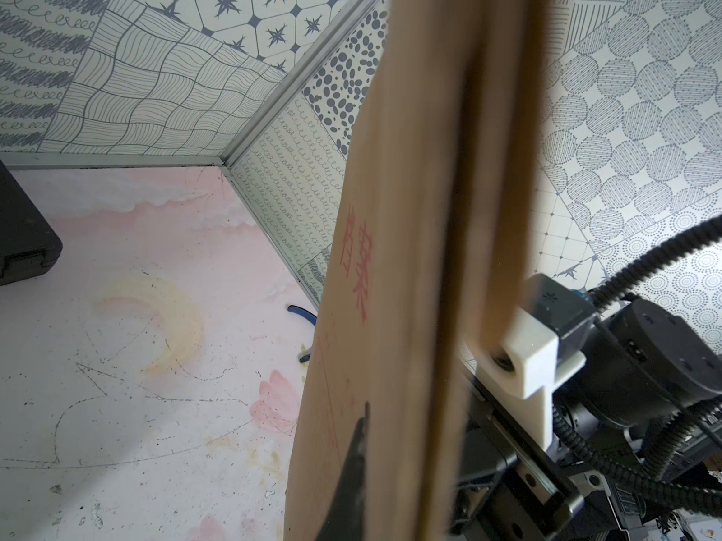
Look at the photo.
From where the camera is, is the spot at pixel (59, 419) the more distant one compared to the spot at pixel (509, 499)? (yes/no)
=> Yes
Find the distance between the spot at pixel (293, 74) and the camera. Tell me briefly.
=> 708 millimeters.
For this image, determine the depth of the spot at pixel (152, 19). Tell me briefly.
=> It's 417 millimeters away.
I'm trying to tell which is farther from the camera, the spot at pixel (559, 115) or the spot at pixel (295, 291). Tell me briefly.
=> My answer is the spot at pixel (295, 291).
Determine the distance from the spot at pixel (559, 115) to the spot at pixel (293, 74). Tell me briefly.
=> About 582 millimeters, straight-line.
How far is the spot at pixel (698, 358) from where the picture was taken? Tell me briefly.
=> The camera is 168 millimeters from the spot at pixel (698, 358).
